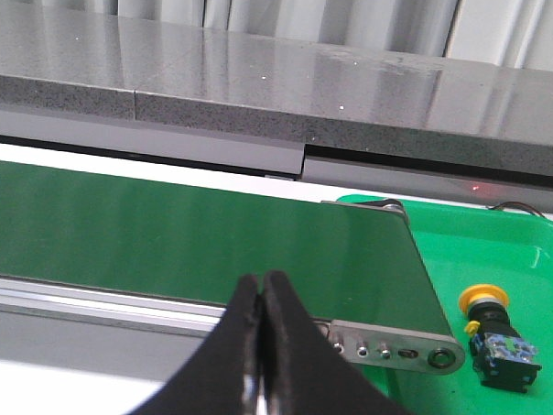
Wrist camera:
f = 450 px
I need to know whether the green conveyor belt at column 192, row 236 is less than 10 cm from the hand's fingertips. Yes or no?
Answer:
no
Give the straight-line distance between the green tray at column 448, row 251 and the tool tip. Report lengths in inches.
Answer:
16.6 in
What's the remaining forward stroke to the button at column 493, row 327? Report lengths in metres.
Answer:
0.185 m
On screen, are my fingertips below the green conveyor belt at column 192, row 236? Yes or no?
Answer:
yes
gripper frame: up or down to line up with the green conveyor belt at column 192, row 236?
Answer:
down
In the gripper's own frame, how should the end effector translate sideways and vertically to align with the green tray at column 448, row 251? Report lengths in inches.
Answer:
right 7.7 in, down 6.6 in
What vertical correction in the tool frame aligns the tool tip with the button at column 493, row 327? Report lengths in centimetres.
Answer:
down 14.9 cm
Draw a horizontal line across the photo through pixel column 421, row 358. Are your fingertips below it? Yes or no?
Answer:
no
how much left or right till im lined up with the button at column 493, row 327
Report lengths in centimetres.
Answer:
right 16.9 cm
